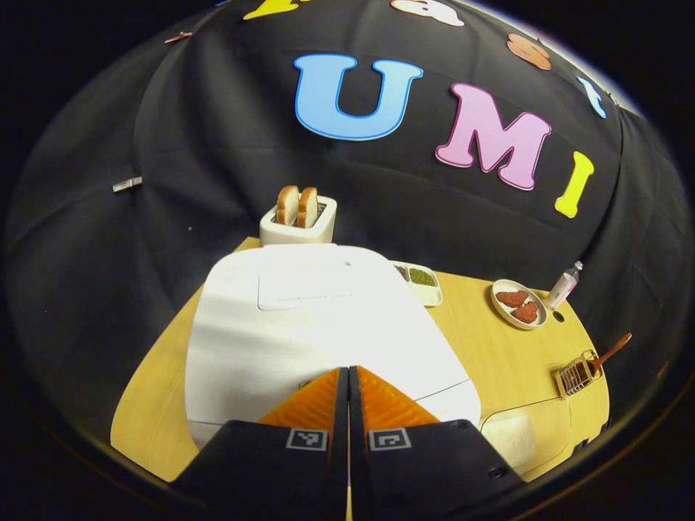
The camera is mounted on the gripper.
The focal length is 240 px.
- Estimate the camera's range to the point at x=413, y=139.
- Depth: 515 mm.
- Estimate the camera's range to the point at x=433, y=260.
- Depth: 708 mm.
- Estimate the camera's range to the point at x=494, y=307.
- Depth: 535 mm.
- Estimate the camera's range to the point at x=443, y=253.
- Depth: 693 mm.
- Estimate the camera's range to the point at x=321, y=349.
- Depth: 176 mm.
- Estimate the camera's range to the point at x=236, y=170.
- Depth: 565 mm.
